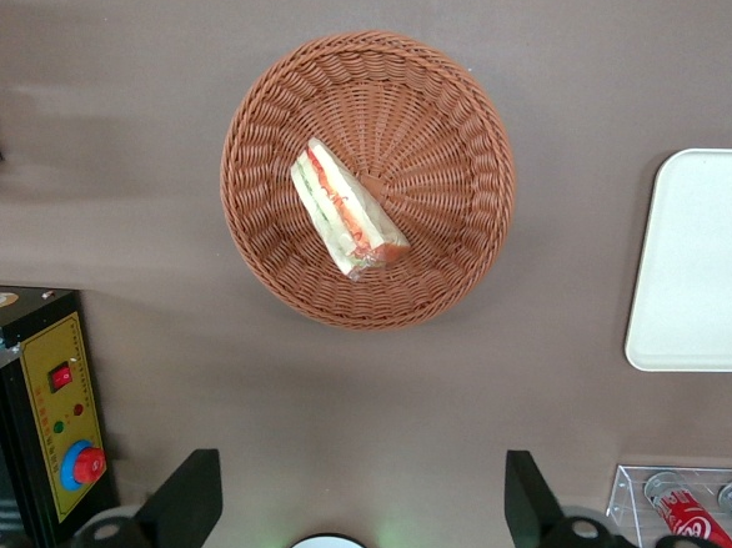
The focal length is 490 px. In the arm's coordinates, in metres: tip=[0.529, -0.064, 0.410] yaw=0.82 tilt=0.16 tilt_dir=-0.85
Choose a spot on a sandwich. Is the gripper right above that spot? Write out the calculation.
Sandwich: at (346, 212)
Where the gripper would land: (393, 251)
Gap right in the picture ~ -0.041 m
Gap up in the picture ~ 0.040 m
Picture right, in the arm's axes = (cos(yaw), sin(yaw)) = (cos(0.82), sin(0.82)) = (0.682, 0.731)
Picture up, in the arm's axes = (-sin(yaw), cos(yaw)) = (-0.731, 0.682)
Move = gap right * picture right + gap up * picture up = -0.041 * (0.682, 0.731) + 0.040 * (-0.731, 0.682) = (-0.057, -0.003) m
Target = tip + move = (0.529, -0.064) + (-0.057, -0.003) = (0.472, -0.067) m
Distance to move = sqrt((-0.057)**2 + (-0.003)**2) = 0.057 m
Lined up (within 0.02 m)? 0.057 >= 0.02, so no
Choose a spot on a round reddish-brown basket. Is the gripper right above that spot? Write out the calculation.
Round reddish-brown basket: at (461, 95)
Where the gripper would land: (393, 251)
Gap right in the picture ~ 0.066 m
Gap up in the picture ~ 0.142 m
Picture right, in the arm's axes = (cos(yaw), sin(yaw)) = (cos(0.82), sin(0.82)) = (0.682, 0.731)
Picture up, in the arm's axes = (-sin(yaw), cos(yaw)) = (-0.731, 0.682)
Move = gap right * picture right + gap up * picture up = 0.066 * (0.682, 0.731) + 0.142 * (-0.731, 0.682) = (-0.059, 0.145) m
Target = tip + move = (0.529, -0.064) + (-0.059, 0.145) = (0.470, 0.081) m
Distance to move = sqrt((-0.059)**2 + 0.145**2) = 0.157 m
Lined up (within 0.02 m)? 0.157 >= 0.02, so no
